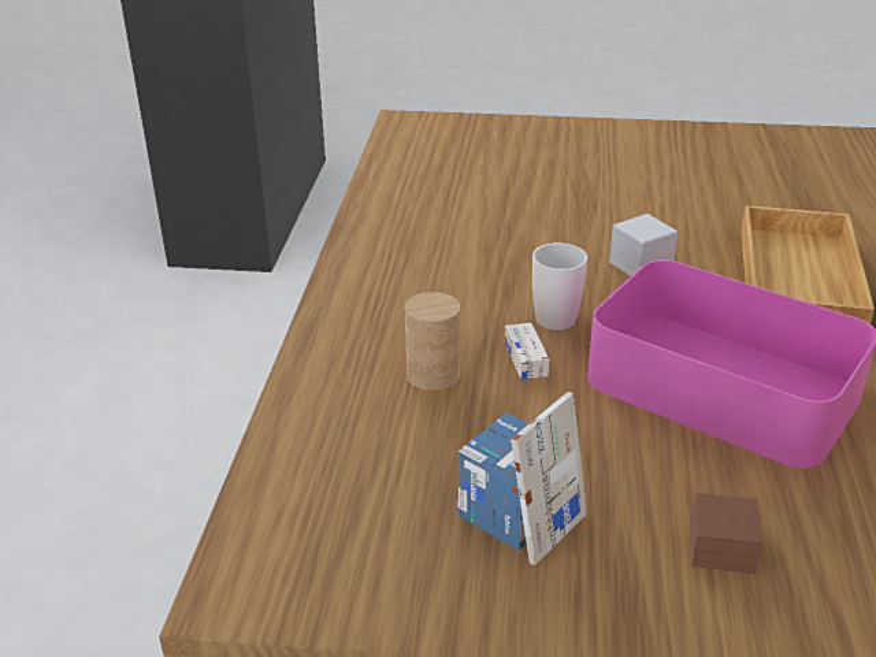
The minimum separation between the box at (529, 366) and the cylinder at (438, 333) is 6 centimeters.
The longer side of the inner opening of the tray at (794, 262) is 21 centimeters.
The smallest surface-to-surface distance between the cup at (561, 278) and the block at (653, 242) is 10 centimeters.
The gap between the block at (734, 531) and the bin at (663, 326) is 10 centimeters.
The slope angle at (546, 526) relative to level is 79°.
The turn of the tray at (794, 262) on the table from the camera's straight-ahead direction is 12°.
